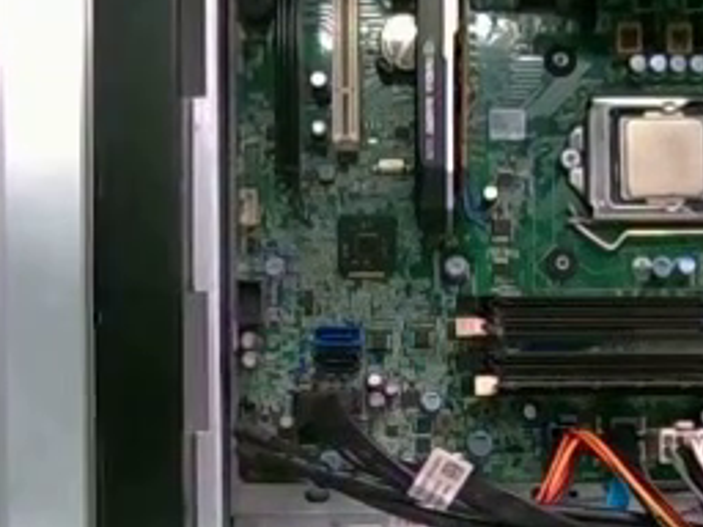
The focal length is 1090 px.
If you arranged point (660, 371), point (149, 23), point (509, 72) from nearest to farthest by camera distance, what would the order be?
1. point (149, 23)
2. point (660, 371)
3. point (509, 72)

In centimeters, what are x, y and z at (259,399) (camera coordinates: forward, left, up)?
(39.4, 3.3, -5.0)

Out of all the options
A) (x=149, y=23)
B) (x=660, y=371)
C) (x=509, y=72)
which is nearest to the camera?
(x=149, y=23)

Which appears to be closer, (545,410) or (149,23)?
(149,23)

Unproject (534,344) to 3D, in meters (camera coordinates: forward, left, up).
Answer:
(0.385, -0.065, -0.029)

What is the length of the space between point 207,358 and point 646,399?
19.4cm

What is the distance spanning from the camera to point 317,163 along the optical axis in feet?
1.331

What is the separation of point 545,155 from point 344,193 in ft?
0.244

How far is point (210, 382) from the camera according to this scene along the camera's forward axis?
0.249m

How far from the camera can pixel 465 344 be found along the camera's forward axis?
1.276 feet

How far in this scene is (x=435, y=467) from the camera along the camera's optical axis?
31.8 centimetres

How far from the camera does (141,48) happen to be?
0.254 m

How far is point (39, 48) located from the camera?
43.8 cm

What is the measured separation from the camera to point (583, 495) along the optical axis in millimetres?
361

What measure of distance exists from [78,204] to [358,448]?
0.163 metres

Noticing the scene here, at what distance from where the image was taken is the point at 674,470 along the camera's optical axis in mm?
369

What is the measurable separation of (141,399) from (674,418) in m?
0.215

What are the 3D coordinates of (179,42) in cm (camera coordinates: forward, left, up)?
(25.6, 3.8, 4.8)

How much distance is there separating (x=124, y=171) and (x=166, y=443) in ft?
0.199

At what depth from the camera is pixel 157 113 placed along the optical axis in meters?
0.252

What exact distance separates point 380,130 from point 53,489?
0.182 m

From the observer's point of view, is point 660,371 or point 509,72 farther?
point 509,72
